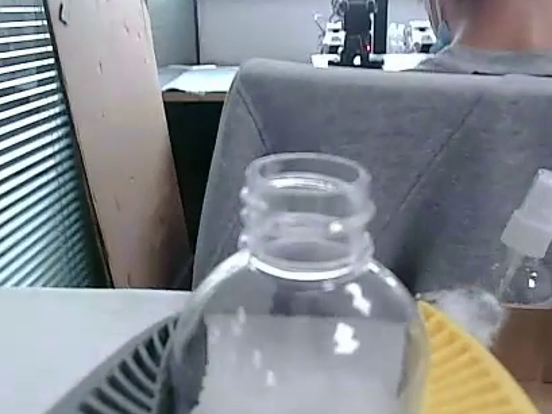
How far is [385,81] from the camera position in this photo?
47.7cm

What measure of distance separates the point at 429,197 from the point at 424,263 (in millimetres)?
61

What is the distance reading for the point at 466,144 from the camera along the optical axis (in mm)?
467

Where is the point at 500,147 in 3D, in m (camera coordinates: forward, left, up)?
(0.464, -0.171, 0.045)

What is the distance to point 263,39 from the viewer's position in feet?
8.894

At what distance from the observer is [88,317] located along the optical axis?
531 mm

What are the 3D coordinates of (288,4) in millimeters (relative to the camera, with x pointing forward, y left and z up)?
(2637, -53, 882)

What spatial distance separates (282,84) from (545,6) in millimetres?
335

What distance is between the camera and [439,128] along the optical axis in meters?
0.467

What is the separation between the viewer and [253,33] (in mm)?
2707

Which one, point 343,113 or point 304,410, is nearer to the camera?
point 304,410

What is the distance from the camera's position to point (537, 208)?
0.332 metres

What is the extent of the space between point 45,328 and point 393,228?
0.303 metres

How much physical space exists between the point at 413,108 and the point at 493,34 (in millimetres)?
251

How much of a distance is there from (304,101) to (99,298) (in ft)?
0.856

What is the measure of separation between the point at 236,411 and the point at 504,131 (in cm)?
41.0

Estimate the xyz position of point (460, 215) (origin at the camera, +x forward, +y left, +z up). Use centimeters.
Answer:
(48.4, -14.7, -0.6)

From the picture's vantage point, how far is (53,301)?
22.12 inches

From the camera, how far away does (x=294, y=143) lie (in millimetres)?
500
